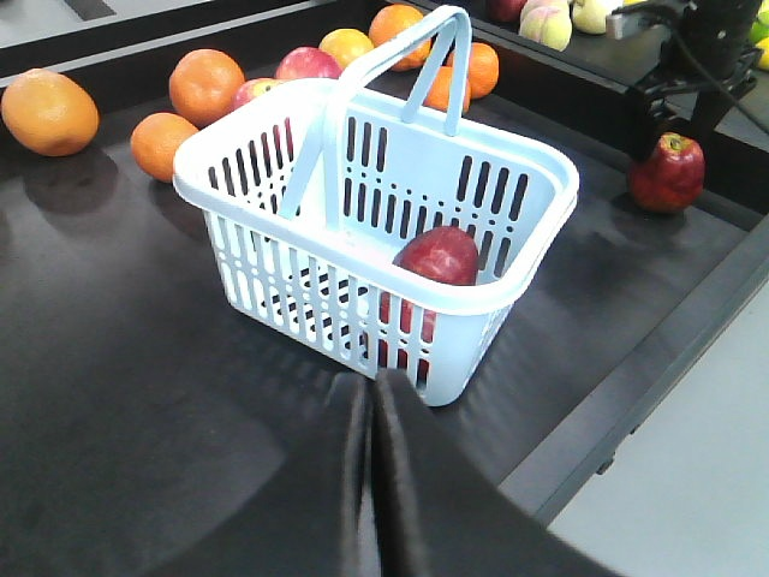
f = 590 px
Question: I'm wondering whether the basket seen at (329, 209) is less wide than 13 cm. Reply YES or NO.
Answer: NO

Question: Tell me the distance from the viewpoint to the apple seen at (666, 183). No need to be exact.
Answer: 62 cm

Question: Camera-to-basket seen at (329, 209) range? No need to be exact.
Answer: 37 cm

